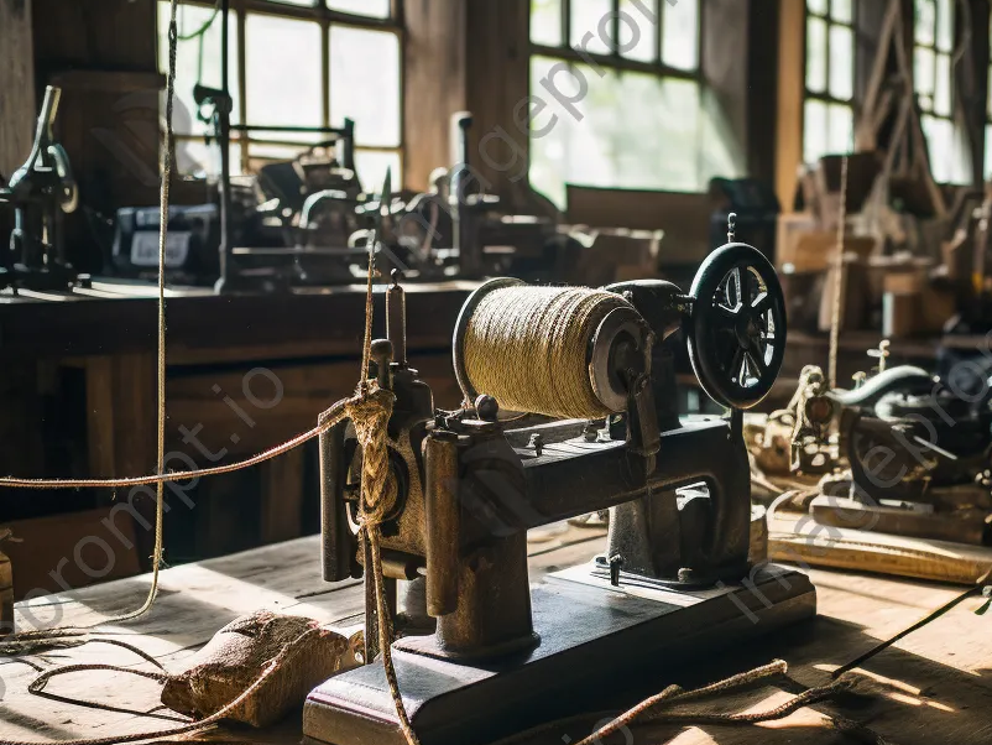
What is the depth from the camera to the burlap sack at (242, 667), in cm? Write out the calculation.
Edges: (161, 698), (362, 638)
Real size parallel to the image plane ≈ 28.0 cm
Apparent size = √((362 - 161)² + (698 - 638)²) = 210 px
Focal length ≈ 1370 px
Depth = focal length × real size / apparent size = 1370 × 28.0 / 210 = 182.7 cm
